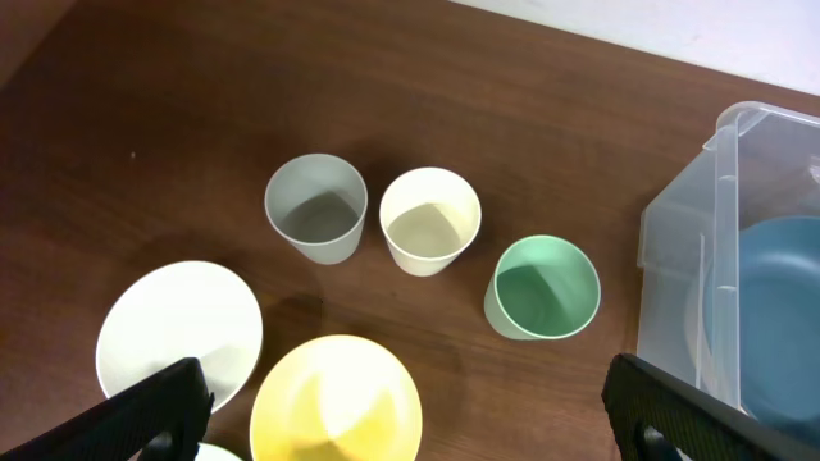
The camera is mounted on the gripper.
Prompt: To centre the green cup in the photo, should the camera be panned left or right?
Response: right

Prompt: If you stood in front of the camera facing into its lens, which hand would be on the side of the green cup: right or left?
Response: left

